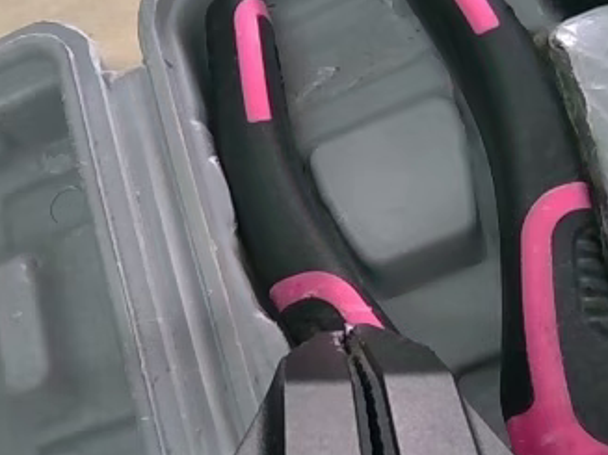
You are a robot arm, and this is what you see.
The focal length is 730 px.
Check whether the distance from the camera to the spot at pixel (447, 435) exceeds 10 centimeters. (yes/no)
No.

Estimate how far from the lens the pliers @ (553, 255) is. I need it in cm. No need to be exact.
11 centimeters.

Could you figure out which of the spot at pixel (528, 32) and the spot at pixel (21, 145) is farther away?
The spot at pixel (21, 145).

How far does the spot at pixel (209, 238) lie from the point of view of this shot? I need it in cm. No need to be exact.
12 centimeters.

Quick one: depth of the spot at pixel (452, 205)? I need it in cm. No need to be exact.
12 centimeters.

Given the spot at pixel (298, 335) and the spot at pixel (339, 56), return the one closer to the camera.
The spot at pixel (298, 335).

